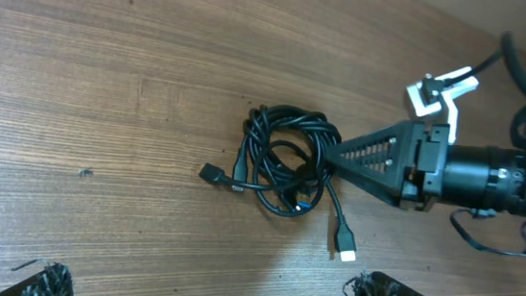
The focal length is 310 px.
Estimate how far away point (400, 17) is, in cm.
52.8
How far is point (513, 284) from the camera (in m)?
0.492
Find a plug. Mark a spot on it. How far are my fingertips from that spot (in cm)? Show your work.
Where the fingertips would meet: at (219, 284), depth ~ 9.5 cm
Plug: at (344, 236), depth ~ 35.1 cm
Forward = object depth - fingertip depth = 35.1 - 9.5 = 25.6 cm
Right of the fingertips ~ 13.9 cm
Down from the fingertips ~ 3.7 cm
Total distance = sqrt(forward**2 + right**2 + down**2) = sqrt(25.6**2 + 13.9**2 + 3.7**2) = 29.4 cm
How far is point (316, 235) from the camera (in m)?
0.351
